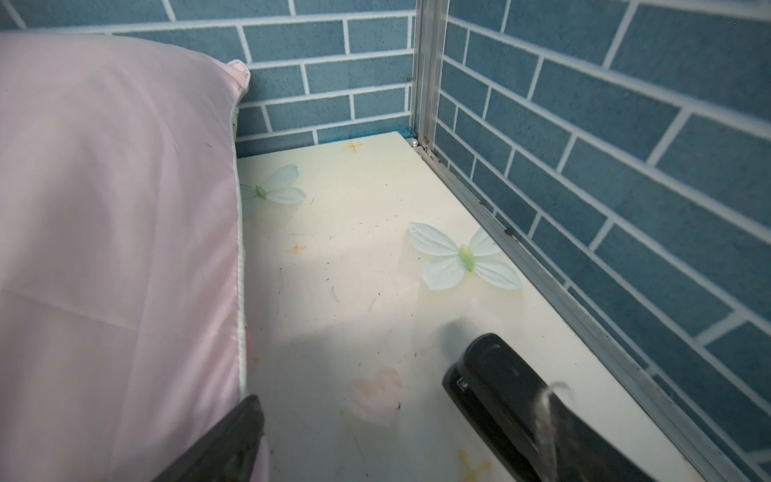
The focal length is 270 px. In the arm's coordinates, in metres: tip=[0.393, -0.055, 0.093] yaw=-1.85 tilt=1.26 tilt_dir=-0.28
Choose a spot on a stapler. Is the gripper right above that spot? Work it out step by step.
Stapler: at (547, 447)
Going straight down, the gripper lands at: (387, 458)
Offset right in the picture ≈ 0.049 m
Offset up in the picture ≈ -0.013 m, after correcting for the viewing angle (in raw pixels, the point is above the landing spot)
Picture right, in the arm's axes = (cos(yaw), sin(yaw)) = (cos(-1.85), sin(-1.85)) = (-0.276, -0.961)
Picture up, in the arm's axes = (-sin(yaw), cos(yaw)) = (0.961, -0.276)
Move = offset right * picture right + offset up * picture up = 0.049 * (-0.276, -0.961) + (-0.013) * (0.961, -0.276) = (-0.026, -0.044) m
Target = tip + move = (0.393, -0.055) + (-0.026, -0.044) = (0.367, -0.099) m
Length of the move = sqrt((-0.026)^2 + (-0.044)^2) = 0.051 m
Lined up (within 0.02 m)? 0.051 >= 0.02, so no
